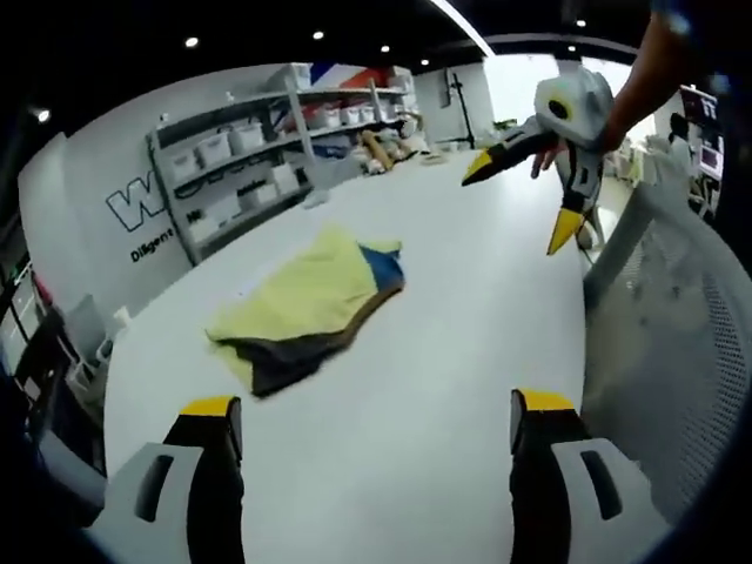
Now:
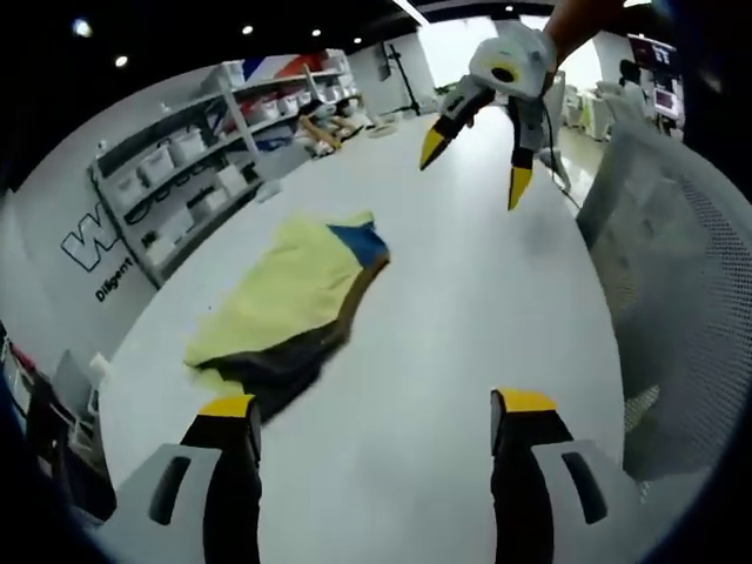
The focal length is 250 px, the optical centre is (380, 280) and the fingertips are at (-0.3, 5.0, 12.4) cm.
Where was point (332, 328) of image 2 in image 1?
[338, 336]
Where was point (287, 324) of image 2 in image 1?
[302, 323]
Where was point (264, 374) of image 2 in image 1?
[272, 360]
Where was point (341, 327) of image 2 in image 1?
[346, 336]
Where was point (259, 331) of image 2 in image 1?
[277, 324]
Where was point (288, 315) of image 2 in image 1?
[305, 315]
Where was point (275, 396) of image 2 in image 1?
[277, 379]
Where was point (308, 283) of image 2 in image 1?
[330, 292]
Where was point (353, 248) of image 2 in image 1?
[374, 271]
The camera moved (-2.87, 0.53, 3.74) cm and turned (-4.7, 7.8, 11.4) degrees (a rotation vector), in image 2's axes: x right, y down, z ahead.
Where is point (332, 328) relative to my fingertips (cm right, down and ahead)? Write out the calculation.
Match in image 1: (338, 336)
Lens distortion: small
Without the rotation = (338, 336) rotated by (4.7, -7.8, -11.4) degrees = (313, 327)
Shift in x = 313 - 332 = -19 px
Pixels from centre = 313 - 380 = -67 px
Depth = (focal length · move right - pixels from centre · move ahead) / shift = (250 · (-2.87) - (-67) · 3.74) / (-19) = (-717.5 - (-250.58)) / (-19) = -466.92 / (-19) = 24.6 cm
Right of the camera ≈ -4.9 cm
Down from the camera ≈ 4.8 cm
Offset = (right, down, depth) - fingertips = (-4.9, 4.8, 24.6) - (-0.3, 5.0, 12.4) = (-4.6, -0.2, 12.2) cm
Between the fingers? no
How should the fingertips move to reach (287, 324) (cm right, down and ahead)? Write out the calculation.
Match in image 1: (302, 323)
Lens distortion: too large to triangulate
Depth by eye ≈ 27.1 cm
Right of the camera ≈ -10.8 cm
Down from the camera ≈ 5.1 cm
Offset = (right, down, depth) - fingertips = (-10.8, 5.1, 27.1) - (-0.3, 5.0, 12.4) = (-10.5, 0.1, 14.7) cm
Between the fingers? no
